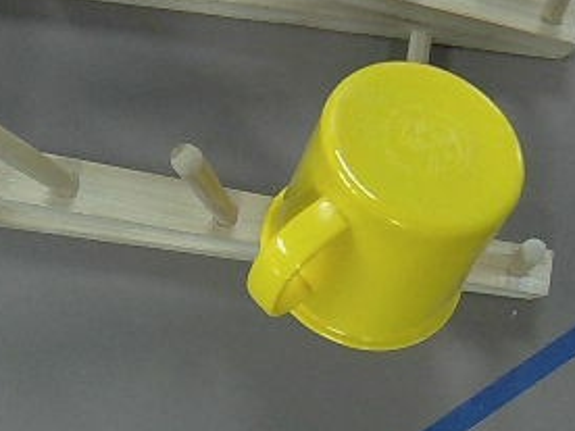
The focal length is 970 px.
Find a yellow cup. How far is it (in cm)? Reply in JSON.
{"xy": [405, 186], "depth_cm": 28.4}
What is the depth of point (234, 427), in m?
0.394
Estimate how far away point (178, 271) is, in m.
0.399
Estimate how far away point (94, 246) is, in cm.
40.1
